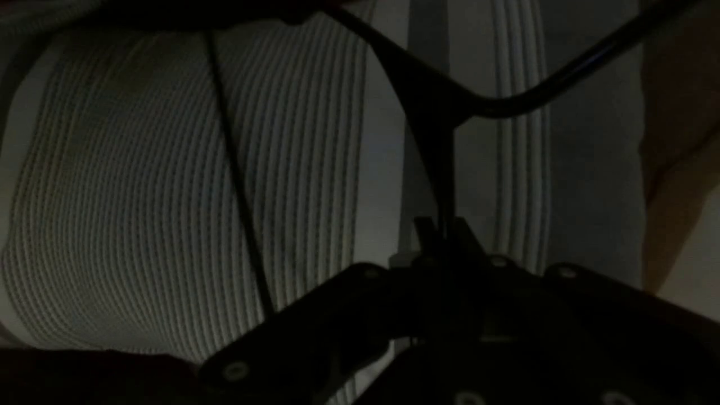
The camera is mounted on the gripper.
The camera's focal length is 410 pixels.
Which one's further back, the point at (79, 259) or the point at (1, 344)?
point at (1, 344)

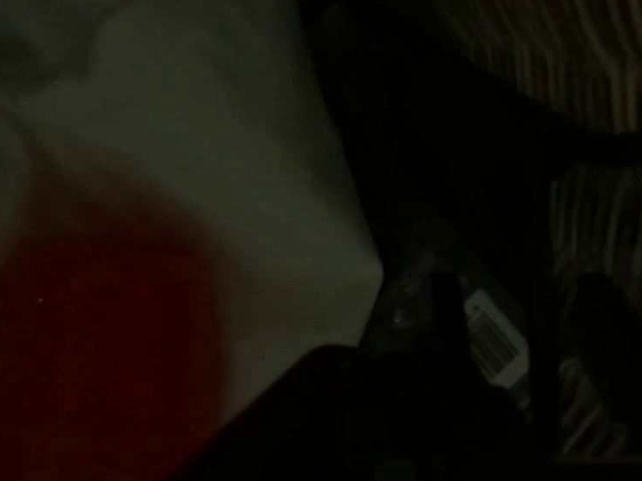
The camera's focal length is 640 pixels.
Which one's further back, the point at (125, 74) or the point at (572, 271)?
point at (572, 271)

